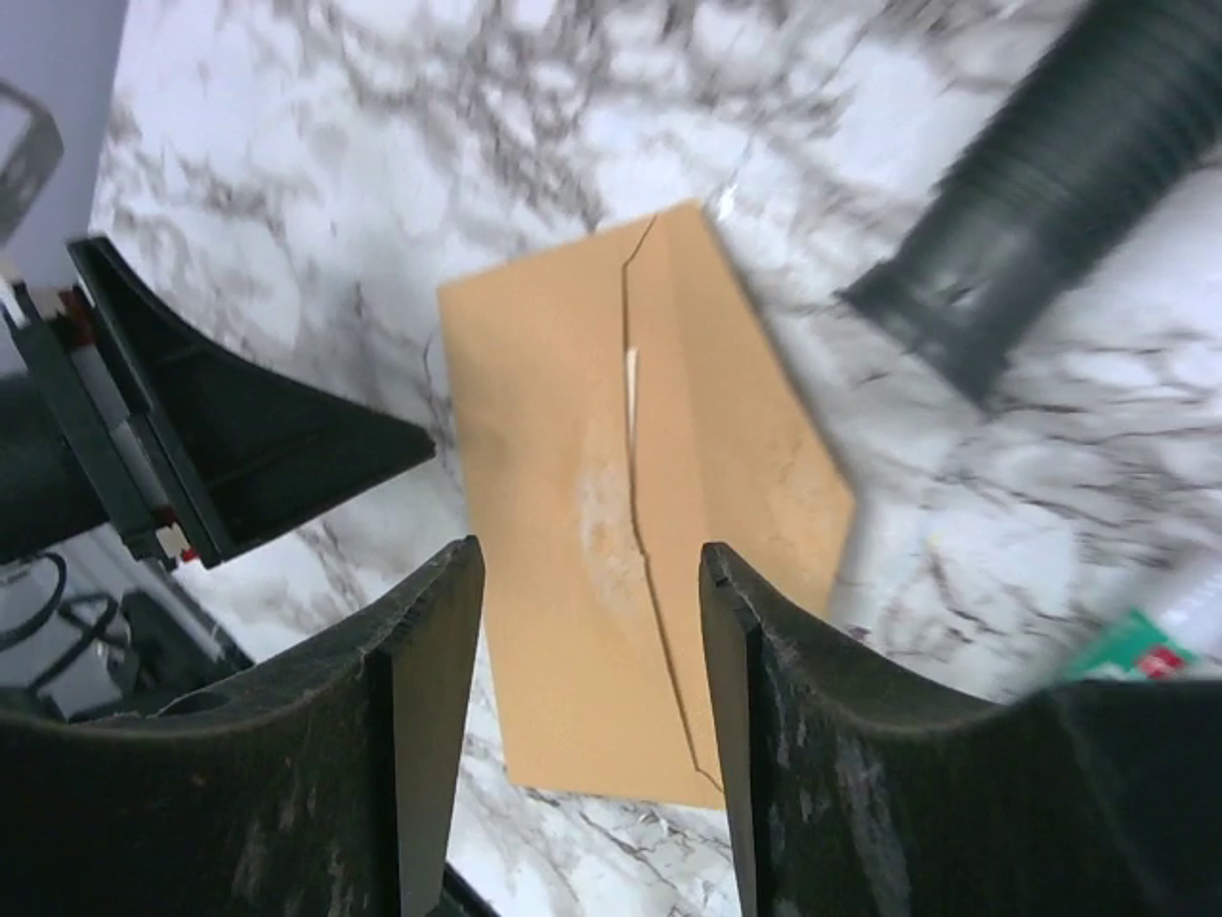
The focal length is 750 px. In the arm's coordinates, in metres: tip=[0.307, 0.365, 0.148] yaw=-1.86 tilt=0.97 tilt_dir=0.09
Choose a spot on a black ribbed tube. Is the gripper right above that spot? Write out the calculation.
Black ribbed tube: at (1104, 125)
Spot straight below the gripper: (778, 517)
Offset right in the picture ≈ 0.094 m
Offset up in the picture ≈ 0.095 m
Picture right, in the arm's axes = (cos(yaw), sin(yaw)) = (cos(-1.86), sin(-1.86)) = (-0.285, -0.958)
Picture up, in the arm's axes = (-sin(yaw), cos(yaw)) = (0.958, -0.285)
Move = offset right * picture right + offset up * picture up = 0.094 * (-0.285, -0.958) + 0.095 * (0.958, -0.285) = (0.064, -0.117) m
Goal = tip + move = (0.307, 0.365) + (0.064, -0.117) = (0.371, 0.248) m
Length of the move = sqrt(0.064^2 + (-0.117)^2) = 0.133 m
Lined up (within 0.02 m)? 0.133 >= 0.02, so no
